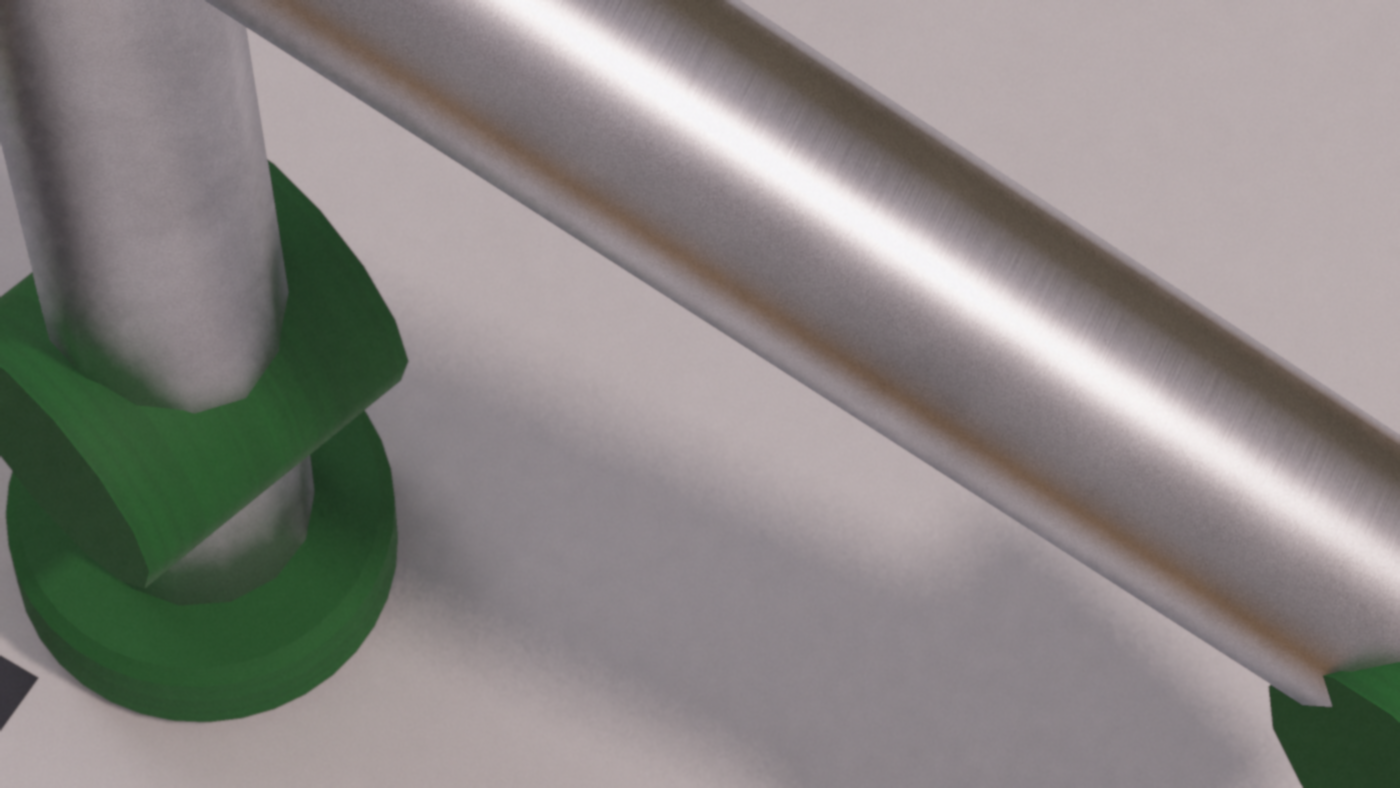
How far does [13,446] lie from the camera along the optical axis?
1.46 m

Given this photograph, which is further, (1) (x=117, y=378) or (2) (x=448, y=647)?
(2) (x=448, y=647)

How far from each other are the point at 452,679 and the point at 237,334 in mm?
197

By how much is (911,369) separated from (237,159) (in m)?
0.21

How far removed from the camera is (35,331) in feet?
4.64

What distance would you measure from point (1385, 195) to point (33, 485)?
43.0cm

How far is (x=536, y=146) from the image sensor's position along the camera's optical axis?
1.19 m

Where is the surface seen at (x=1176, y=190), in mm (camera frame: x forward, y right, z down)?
(1629, 145, -62)

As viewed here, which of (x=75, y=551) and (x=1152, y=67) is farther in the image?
(x=1152, y=67)

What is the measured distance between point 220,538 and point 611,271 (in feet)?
0.60

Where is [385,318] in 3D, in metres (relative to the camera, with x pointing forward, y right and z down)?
(1.440, -0.084, -0.020)

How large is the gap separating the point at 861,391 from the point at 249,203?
0.670ft

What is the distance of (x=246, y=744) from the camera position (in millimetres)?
1546

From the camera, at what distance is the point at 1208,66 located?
1.65 metres

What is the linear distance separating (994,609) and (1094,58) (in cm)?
18.7

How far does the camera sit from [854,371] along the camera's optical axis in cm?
121.4

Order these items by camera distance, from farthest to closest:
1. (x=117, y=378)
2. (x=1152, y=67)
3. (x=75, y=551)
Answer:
1. (x=1152, y=67)
2. (x=75, y=551)
3. (x=117, y=378)

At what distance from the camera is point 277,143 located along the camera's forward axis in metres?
1.63

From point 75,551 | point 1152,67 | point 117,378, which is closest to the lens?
point 117,378

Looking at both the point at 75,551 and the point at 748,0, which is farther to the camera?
the point at 748,0

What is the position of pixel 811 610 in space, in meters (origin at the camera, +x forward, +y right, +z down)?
(1.567, 0.033, 0.063)

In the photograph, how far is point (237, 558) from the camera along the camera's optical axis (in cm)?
150.4

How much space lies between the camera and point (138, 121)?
127.8cm
